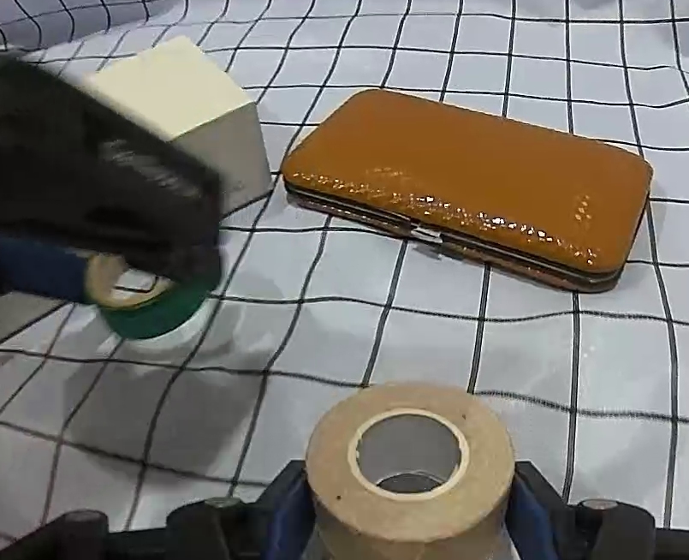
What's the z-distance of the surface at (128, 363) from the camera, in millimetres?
232 millimetres
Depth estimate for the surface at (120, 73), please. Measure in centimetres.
29.4 centimetres
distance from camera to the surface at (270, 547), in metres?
0.098 metres
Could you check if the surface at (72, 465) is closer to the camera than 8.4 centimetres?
no
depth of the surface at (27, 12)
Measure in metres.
0.435 metres
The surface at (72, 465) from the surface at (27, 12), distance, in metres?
0.396 metres
